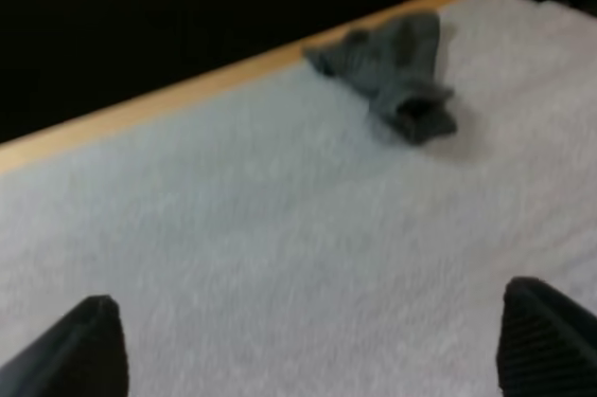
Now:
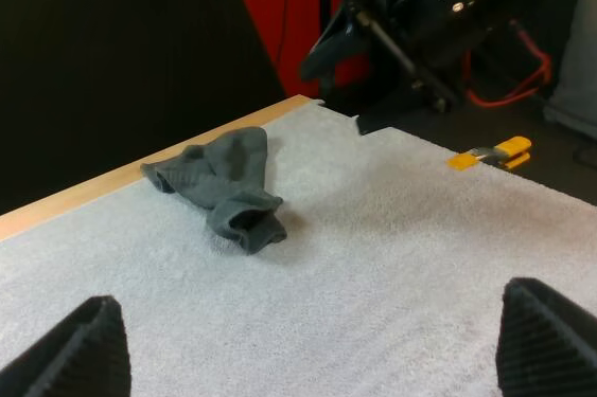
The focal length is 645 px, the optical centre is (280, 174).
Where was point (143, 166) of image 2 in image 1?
[303, 49]
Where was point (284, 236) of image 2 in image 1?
[455, 130]
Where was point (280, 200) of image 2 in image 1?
[452, 91]
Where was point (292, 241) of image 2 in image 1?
[463, 136]
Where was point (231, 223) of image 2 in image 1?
[396, 112]
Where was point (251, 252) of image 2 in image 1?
[416, 143]
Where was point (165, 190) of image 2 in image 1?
[326, 73]
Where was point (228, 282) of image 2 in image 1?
[389, 174]
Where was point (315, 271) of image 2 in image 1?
[488, 171]
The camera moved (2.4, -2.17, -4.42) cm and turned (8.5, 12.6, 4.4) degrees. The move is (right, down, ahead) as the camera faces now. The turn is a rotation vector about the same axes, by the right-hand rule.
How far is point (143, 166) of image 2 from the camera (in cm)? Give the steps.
In image 1: (303, 49)
Lens distortion: small
Corrected for the turn = (303, 49) rotated by (-8.5, -12.6, -4.4) degrees = (154, 149)
Disparity in y = 149 − 166 = -17 px
Pixels from centre = 149 − 174 = -25 px
Depth = (focal length × move down − pixels from centre × move ahead) / disparity = (645 × (-2.17) − (-25) × (-4.42)) / (-17) = (-1399.65 − 110.5) / (-17) = -1510.15 / (-17) = 88.8 cm
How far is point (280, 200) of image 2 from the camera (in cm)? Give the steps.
In image 1: (452, 91)
Lens distortion: small
Corrected for the turn = (452, 91) rotated by (-8.5, -12.6, -4.4) degrees = (302, 181)
Disparity in x = 302 − 280 = 22 px
Pixels from centre = 302 − 280 = 22 px
Depth = (focal length × move right − pixels from centre × move ahead) / disparity = (645 × 2.4 − 22 × (-4.42)) / 22 = (1548 − (-97.24)) / 22 = 1645.24 / 22 = 74.8 cm
